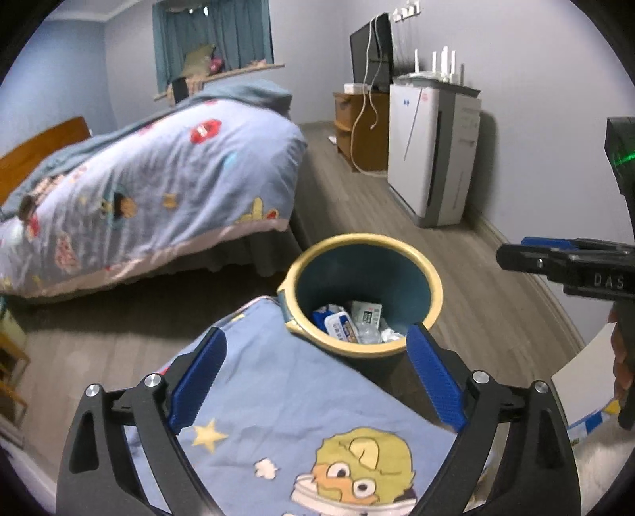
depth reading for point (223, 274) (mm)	809
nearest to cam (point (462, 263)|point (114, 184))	point (114, 184)
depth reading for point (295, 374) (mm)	308
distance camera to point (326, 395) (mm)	283
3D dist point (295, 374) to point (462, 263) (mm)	740
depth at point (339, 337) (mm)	445
